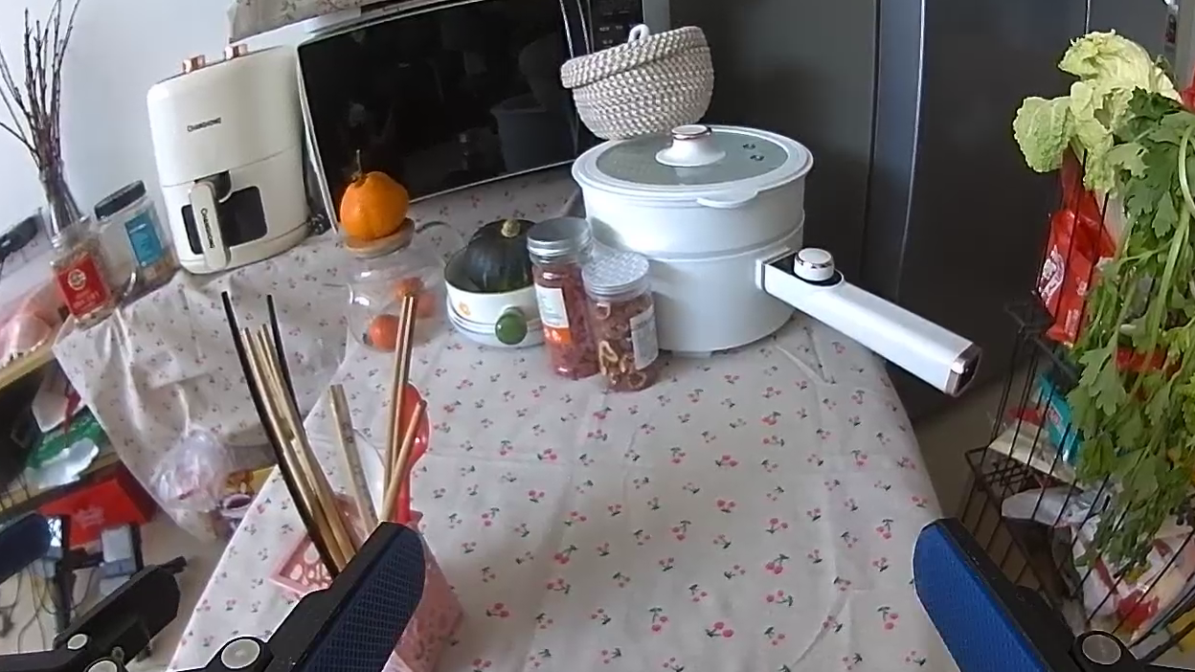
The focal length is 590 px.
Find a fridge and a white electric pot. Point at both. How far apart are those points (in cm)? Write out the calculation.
Fridge: pixel (1003, 20), depth ≈ 55.5 cm
White electric pot: pixel (697, 250), depth ≈ 50.6 cm
Gap in the image plane ≈ 50.3 cm
Depth gap = 55.5 − 50.6 = 4.9 cm
Straight-line distance = √(gap in the image plane² + depth gap²) = √(50.3² + 4.9²) = 50.5 cm
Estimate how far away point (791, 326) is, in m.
0.620
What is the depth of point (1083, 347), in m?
0.262
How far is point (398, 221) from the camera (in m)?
0.579
